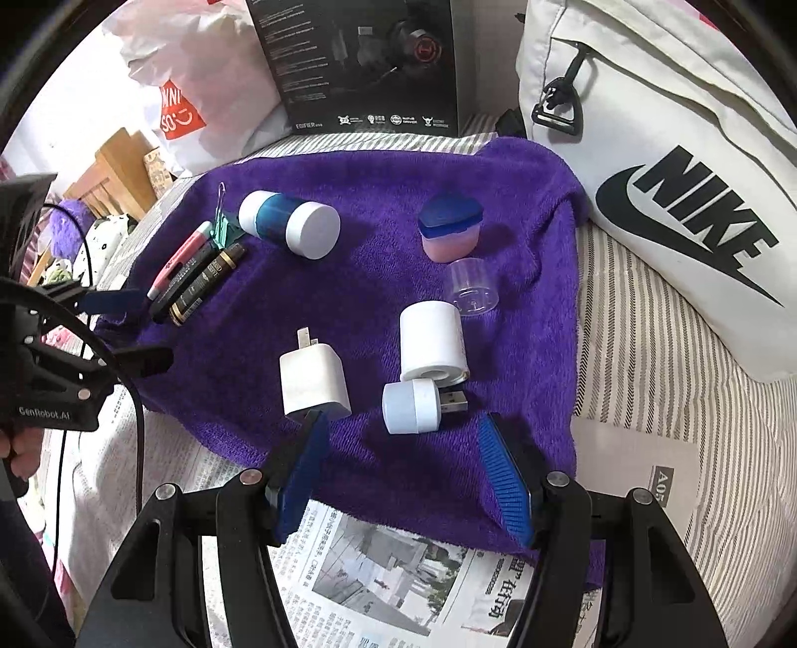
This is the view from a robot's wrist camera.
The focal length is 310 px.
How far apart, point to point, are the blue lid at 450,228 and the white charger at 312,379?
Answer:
Approximately 10.1 cm.
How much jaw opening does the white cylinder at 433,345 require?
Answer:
2.8 cm
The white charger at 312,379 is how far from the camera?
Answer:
It's 12.5 cm away.
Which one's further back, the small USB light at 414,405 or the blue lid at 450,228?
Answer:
The blue lid, by depth.
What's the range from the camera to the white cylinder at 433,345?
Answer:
Somewhere near 12.4 cm.
